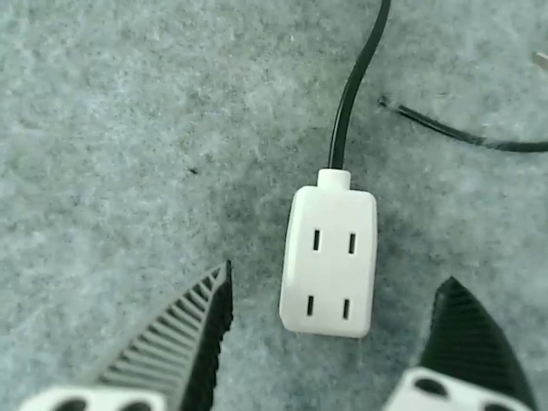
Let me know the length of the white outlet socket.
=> 0.053 metres
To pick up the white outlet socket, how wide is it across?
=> 0.029 metres
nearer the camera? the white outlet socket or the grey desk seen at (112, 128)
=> The white outlet socket
